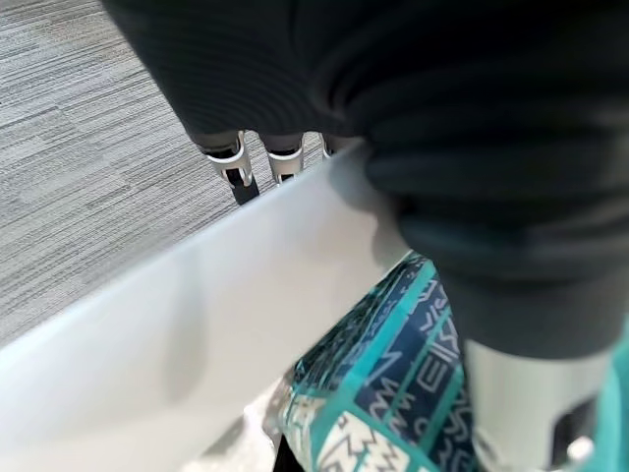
From the camera's viewpoint, the closer of point (174, 107) and point (609, 104) is point (609, 104).
The estimated distance from point (311, 214) to point (150, 45) is 48 millimeters.
From the viewpoint of this photo, point (211, 307) is 66 millimeters away.
